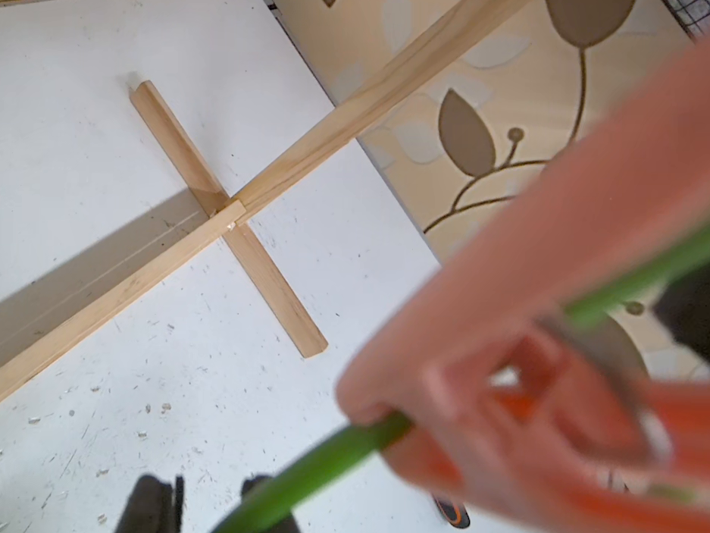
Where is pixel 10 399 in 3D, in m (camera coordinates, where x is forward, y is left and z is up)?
(0.271, 0.207, -0.078)

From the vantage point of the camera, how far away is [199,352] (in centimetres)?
38.5

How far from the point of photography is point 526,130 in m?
0.68

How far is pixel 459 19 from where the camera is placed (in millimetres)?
296

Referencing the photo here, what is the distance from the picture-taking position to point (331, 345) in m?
0.50

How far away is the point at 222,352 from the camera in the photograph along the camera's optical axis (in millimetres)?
400

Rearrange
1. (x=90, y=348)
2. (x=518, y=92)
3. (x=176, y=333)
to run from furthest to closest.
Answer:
(x=518, y=92) → (x=176, y=333) → (x=90, y=348)

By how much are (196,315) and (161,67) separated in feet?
0.78

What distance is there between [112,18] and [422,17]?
0.39 meters

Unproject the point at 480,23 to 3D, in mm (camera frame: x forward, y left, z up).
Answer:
(292, -63, 123)

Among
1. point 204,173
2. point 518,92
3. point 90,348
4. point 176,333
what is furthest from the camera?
point 518,92

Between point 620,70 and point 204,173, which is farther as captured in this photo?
point 620,70

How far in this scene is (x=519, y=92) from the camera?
66.4 cm

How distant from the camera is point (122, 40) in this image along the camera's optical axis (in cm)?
42.8

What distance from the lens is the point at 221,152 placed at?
18.72 inches

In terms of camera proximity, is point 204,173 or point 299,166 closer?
point 299,166

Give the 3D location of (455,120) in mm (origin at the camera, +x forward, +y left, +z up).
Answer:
(704, -119, 179)

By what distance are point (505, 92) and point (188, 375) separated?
1.648ft

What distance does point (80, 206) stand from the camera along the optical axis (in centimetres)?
34.5

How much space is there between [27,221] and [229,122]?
0.787 ft

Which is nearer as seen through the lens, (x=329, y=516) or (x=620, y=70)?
(x=329, y=516)

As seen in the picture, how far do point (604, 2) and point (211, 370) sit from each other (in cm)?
53.1

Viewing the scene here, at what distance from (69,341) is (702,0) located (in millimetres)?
492
